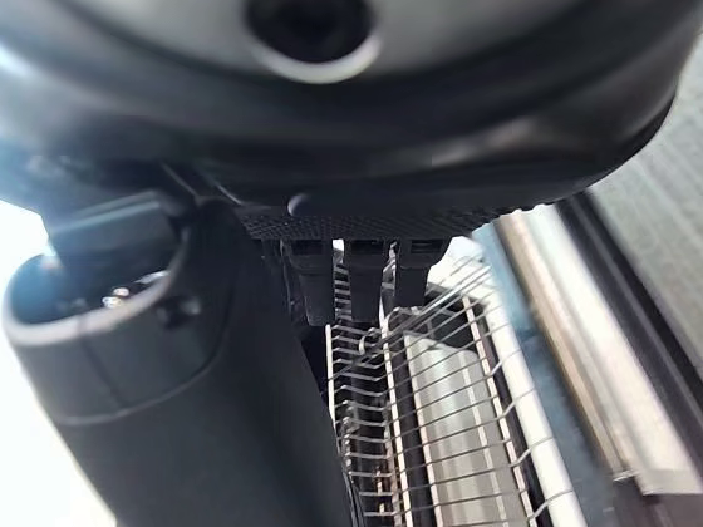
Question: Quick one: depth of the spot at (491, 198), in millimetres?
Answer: 72 millimetres

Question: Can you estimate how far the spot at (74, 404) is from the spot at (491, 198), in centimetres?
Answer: 7.7 centimetres

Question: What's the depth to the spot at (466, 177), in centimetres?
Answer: 6.5 centimetres

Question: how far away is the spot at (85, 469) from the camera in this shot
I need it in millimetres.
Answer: 61 millimetres

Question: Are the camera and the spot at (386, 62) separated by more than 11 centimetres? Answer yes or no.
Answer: no

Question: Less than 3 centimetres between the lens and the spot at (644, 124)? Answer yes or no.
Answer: no

